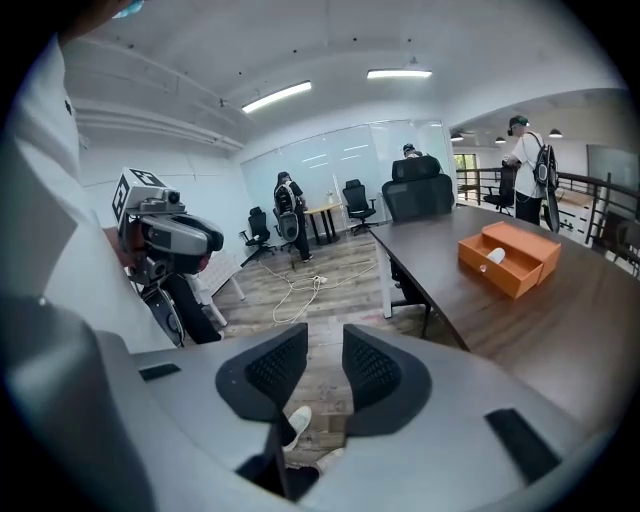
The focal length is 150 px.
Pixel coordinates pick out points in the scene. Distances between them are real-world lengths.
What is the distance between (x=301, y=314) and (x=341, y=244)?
175.4 cm

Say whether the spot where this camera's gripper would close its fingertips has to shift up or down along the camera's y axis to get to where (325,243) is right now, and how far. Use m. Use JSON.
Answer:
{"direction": "up", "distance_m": 0.263}

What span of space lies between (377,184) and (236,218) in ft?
11.288

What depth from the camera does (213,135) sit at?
2.014 meters

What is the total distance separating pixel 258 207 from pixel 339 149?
241.0 centimetres

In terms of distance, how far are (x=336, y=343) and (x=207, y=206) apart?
10.238 ft

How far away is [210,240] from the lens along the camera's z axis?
0.155 meters

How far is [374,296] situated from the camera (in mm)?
1443

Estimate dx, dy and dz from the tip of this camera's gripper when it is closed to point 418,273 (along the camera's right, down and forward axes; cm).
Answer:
(31.1, 1.1, 32.1)

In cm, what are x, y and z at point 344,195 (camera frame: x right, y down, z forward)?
(50.3, -130.7, 326.4)

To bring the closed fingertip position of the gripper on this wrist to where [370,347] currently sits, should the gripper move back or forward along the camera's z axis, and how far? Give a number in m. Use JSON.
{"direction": "back", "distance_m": 0.028}

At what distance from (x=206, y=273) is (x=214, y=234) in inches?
68.76

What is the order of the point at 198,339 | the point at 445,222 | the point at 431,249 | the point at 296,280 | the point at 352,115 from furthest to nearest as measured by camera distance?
the point at 352,115, the point at 296,280, the point at 198,339, the point at 445,222, the point at 431,249

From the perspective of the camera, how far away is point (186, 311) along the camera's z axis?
41.38 inches

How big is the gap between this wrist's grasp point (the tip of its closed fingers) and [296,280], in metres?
2.050

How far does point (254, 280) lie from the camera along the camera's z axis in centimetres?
244.5

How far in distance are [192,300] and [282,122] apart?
3.955m

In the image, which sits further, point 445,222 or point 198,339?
point 198,339

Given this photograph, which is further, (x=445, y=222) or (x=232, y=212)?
(x=232, y=212)

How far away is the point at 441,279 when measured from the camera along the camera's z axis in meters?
0.366

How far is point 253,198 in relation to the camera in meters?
3.519

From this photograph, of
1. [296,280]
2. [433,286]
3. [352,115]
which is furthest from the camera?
[352,115]

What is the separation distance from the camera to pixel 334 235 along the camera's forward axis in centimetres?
341.0

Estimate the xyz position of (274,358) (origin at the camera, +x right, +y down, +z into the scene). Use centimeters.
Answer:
(-2.7, 5.9, 7.3)

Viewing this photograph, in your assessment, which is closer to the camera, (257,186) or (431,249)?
(431,249)

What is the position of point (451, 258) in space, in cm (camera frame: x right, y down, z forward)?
(44.1, 1.8, 42.4)

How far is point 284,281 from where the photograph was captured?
215.8 cm
